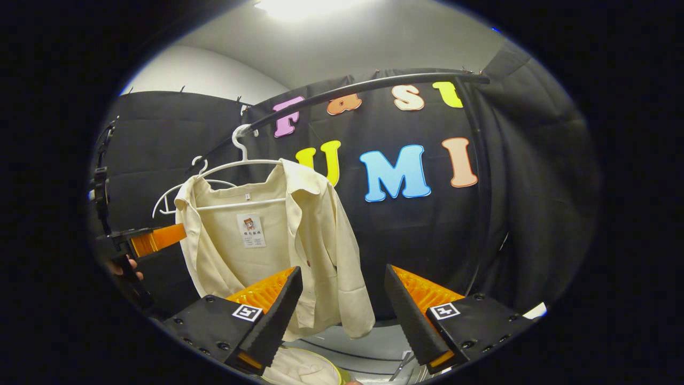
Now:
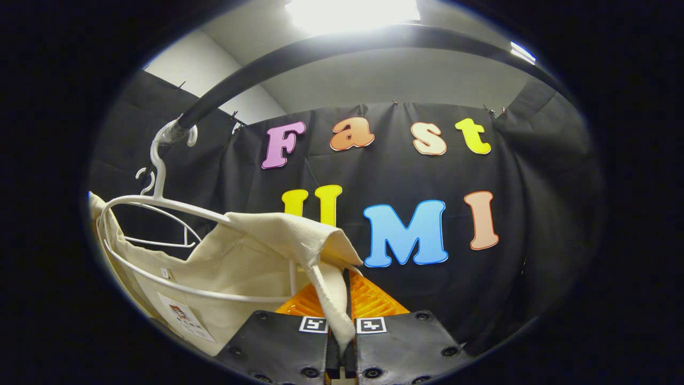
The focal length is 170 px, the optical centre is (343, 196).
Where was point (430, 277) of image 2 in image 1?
[419, 210]
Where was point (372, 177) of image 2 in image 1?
[363, 132]
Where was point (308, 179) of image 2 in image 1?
[314, 139]
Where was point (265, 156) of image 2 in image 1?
[276, 128]
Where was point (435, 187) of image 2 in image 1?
[415, 135]
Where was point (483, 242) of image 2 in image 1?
[462, 181]
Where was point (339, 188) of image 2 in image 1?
[338, 142]
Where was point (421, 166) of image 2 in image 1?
[402, 120]
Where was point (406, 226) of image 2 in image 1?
[393, 167]
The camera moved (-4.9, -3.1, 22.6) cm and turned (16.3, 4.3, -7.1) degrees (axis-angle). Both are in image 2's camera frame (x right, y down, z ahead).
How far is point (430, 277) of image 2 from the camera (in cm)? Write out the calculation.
Match in image 1: (419, 210)
Lens distortion: too large to triangulate
Estimated depth: about 51.6 cm
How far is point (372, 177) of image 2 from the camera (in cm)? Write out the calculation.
Match in image 1: (363, 132)
Lens distortion: too large to triangulate
Estimated depth: about 69.6 cm
